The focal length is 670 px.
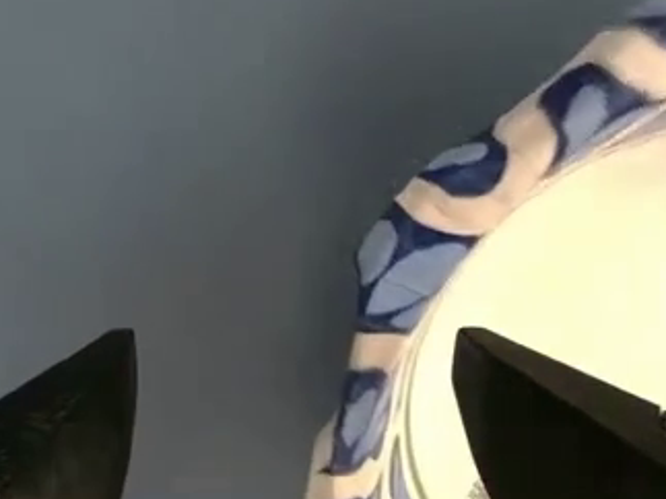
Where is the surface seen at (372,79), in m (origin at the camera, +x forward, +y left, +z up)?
(0.153, -0.008, 0.038)

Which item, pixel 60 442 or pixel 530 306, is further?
pixel 530 306

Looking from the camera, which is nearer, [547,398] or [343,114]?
[547,398]

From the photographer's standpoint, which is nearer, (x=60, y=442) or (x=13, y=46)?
(x=60, y=442)

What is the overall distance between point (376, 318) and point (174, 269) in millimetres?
75

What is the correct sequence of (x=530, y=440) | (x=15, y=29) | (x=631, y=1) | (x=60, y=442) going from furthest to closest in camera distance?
(x=631, y=1) → (x=15, y=29) → (x=530, y=440) → (x=60, y=442)

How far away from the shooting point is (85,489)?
0.247ft

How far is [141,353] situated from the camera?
16.4 cm

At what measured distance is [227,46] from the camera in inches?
5.70

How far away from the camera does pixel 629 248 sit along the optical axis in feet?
0.540

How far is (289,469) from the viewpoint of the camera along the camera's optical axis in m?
0.183

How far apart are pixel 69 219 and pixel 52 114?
0.025 m

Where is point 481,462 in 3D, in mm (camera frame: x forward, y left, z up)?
(102, -21, -31)

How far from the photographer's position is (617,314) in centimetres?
17.0

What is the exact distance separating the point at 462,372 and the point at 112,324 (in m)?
0.090

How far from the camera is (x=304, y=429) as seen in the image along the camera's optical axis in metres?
0.180

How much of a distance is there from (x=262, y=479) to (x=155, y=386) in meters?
0.041

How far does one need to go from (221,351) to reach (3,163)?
0.228ft

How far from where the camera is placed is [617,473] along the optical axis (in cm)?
7.3

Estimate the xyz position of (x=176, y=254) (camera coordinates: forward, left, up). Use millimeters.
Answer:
(157, 38, -1)

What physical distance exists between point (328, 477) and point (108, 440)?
0.127ft

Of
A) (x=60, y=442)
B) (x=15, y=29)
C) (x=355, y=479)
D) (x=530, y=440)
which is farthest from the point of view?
(x=15, y=29)

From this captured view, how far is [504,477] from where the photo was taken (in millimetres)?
95
